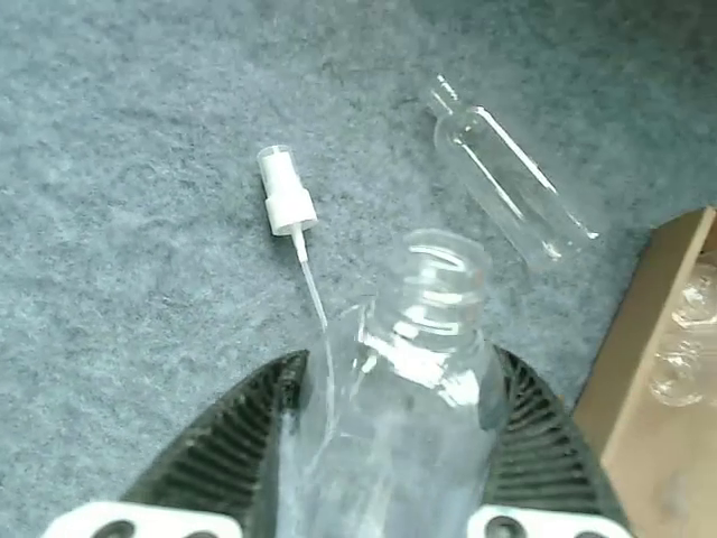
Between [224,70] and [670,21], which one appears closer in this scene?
[224,70]

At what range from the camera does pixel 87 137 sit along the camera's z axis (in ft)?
0.85

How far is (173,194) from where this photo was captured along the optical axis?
0.26 m

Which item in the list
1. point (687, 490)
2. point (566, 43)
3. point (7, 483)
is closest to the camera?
point (7, 483)

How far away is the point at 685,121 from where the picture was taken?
0.29m

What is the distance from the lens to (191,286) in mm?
253

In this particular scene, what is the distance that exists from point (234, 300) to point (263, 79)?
4.72 inches

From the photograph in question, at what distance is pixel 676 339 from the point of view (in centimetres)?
26.9

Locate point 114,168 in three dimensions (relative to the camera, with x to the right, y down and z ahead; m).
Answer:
(-0.131, -0.051, 0.258)

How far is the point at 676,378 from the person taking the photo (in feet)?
0.87

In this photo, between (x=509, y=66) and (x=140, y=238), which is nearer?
(x=140, y=238)

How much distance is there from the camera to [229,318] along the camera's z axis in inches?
9.91

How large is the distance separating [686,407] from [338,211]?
8.22 inches

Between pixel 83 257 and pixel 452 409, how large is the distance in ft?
0.70

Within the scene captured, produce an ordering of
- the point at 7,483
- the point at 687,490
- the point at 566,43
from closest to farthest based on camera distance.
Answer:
1. the point at 7,483
2. the point at 687,490
3. the point at 566,43

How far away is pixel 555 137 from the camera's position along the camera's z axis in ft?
0.92

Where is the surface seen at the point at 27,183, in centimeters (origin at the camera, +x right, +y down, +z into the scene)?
(-17.2, -4.3, 25.3)

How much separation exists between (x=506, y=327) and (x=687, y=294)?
101 mm

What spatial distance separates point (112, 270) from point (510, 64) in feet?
0.78

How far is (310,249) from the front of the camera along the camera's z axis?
26.0cm

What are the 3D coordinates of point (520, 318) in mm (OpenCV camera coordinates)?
(78, 26, 265)

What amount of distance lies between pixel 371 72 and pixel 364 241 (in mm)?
95

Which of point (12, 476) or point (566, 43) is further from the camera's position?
point (566, 43)
